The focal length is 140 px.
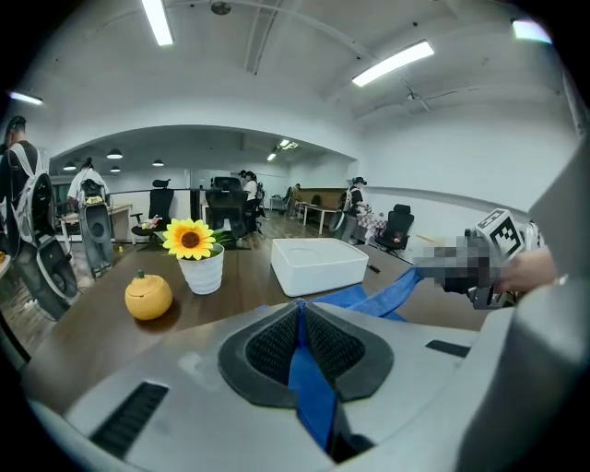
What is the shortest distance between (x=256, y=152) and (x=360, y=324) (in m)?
5.72

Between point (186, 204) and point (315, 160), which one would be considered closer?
point (186, 204)

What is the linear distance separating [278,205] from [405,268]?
5.33m

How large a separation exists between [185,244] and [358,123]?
401.0cm

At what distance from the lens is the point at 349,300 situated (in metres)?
0.32

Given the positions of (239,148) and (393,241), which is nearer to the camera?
(393,241)

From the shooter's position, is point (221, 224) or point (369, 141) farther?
point (369, 141)

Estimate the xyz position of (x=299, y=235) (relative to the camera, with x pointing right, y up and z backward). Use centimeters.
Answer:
(2.9, 0.6, -349.6)

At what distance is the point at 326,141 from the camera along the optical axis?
2563 millimetres

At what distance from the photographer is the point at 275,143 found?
14.672 ft

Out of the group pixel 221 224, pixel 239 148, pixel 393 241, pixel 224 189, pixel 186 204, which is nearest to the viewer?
pixel 224 189

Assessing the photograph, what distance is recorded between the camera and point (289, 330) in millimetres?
89

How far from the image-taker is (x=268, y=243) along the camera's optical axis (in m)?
2.71

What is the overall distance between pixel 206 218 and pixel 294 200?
354.4 centimetres

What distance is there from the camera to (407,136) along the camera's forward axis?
193.5 centimetres

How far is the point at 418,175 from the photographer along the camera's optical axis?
1929 millimetres

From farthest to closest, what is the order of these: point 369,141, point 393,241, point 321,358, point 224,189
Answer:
point 369,141 > point 393,241 > point 224,189 > point 321,358

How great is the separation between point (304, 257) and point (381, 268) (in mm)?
366

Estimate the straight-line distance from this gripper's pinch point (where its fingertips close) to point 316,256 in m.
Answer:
0.25

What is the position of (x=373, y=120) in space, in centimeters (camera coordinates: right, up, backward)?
(176.1, 269.1, -244.3)

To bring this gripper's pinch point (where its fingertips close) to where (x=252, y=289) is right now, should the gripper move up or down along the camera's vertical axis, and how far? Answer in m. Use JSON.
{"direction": "down", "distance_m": 0.082}

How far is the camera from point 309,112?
2221 mm

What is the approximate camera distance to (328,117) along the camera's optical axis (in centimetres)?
238.3

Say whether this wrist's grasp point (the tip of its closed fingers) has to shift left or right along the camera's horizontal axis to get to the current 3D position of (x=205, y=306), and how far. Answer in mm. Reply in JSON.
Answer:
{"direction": "left", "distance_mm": 203}

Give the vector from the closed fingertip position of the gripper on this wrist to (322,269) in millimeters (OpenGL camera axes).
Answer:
(50, -28, -216)

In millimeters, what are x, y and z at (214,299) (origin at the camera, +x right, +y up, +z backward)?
(-187, -142, -269)

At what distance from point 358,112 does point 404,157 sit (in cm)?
154.3
